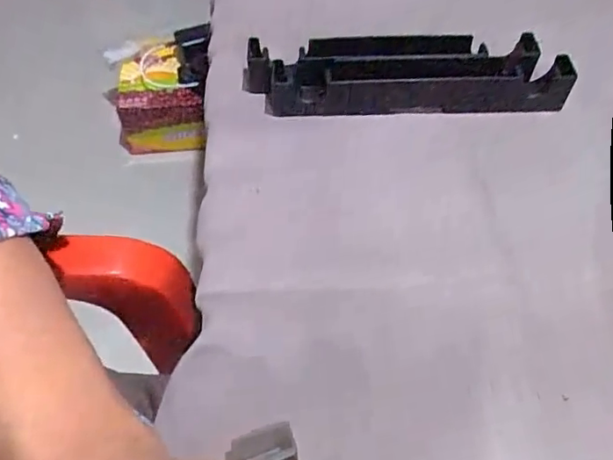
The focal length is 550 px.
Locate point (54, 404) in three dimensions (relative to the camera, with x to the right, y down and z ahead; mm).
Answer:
(-99, 68, 214)

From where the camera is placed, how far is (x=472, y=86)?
372 mm

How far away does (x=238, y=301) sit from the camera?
0.292 metres

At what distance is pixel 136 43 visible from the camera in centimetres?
109.7

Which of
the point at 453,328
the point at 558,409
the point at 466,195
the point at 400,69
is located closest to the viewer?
the point at 558,409

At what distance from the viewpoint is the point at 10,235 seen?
9.71 inches

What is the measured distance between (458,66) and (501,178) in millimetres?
85

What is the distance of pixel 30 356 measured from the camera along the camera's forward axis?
0.732ft

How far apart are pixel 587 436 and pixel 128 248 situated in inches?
10.75

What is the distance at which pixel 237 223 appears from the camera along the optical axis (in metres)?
0.327

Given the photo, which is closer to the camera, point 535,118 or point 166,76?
point 535,118

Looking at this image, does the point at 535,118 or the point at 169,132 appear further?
the point at 169,132

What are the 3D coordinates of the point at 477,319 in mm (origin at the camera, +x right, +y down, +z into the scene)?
(90, 47, 287)

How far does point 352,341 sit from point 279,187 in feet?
0.361

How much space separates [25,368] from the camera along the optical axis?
0.219m

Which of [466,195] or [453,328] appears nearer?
[453,328]

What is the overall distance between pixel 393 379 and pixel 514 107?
217mm

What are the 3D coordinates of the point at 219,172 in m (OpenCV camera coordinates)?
(-0.057, -0.038, 0.358)

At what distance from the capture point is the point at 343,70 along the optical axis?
367 millimetres

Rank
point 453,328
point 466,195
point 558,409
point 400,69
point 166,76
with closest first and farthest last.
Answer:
point 558,409
point 453,328
point 466,195
point 400,69
point 166,76

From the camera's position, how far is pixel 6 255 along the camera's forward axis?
0.238 metres

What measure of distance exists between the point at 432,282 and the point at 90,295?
8.44 inches

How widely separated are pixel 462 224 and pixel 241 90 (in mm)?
182
